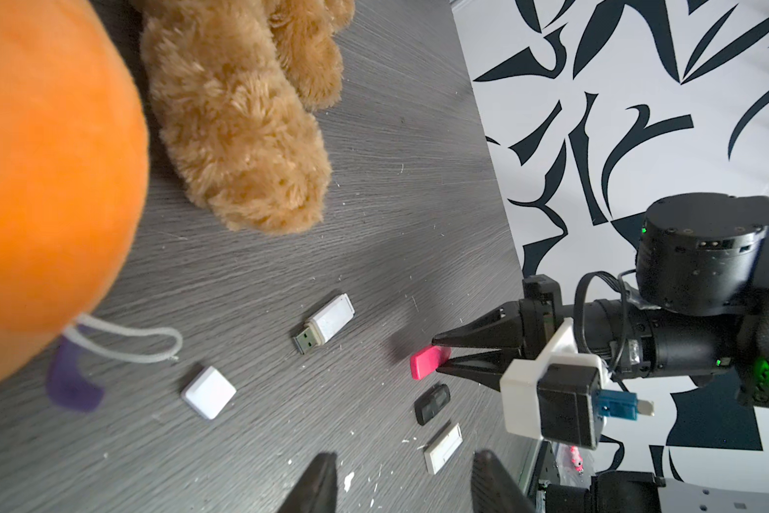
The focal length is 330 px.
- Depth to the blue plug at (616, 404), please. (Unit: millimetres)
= 164
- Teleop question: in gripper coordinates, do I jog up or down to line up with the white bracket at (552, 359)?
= down
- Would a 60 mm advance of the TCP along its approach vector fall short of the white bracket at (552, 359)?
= yes
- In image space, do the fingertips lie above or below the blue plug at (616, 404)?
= below
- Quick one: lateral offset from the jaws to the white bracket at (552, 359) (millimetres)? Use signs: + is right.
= 87
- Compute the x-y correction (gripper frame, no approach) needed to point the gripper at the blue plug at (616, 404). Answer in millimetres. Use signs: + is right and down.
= 108, 35
